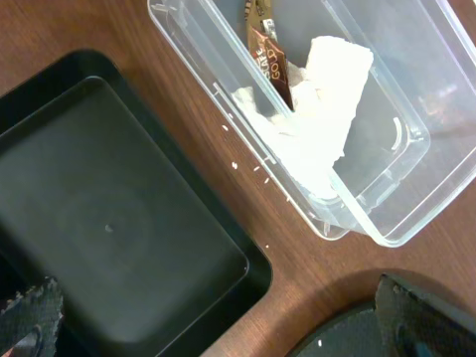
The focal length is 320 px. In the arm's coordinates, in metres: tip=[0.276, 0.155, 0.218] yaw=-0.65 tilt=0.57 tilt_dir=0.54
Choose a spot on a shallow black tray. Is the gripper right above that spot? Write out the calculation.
Shallow black tray: pixel (56, 189)
Going straight down, the gripper lands at: (165, 228)
Offset right in the image ≈ -0.101 m
Offset up in the image ≈ 0.037 m
Image right, in the arm's axes = (cos(yaw), sin(yaw)) = (cos(-0.65), sin(-0.65)) = (0.796, -0.605)
Image up, in the arm's axes = (-sin(yaw), cos(yaw)) = (0.605, 0.796)
Move = offset right × image right + offset up × image up = -0.101 × (0.796, -0.605) + 0.037 × (0.605, 0.796) = (-0.058, 0.091) m
Goal = tip + move = (0.276, 0.155) + (-0.058, 0.091) = (0.218, 0.246) m
Distance to move = √((-0.058)² + 0.091²) = 0.108 m
Lined up (within 0.02 m)? 0.108 ≥ 0.02, so no
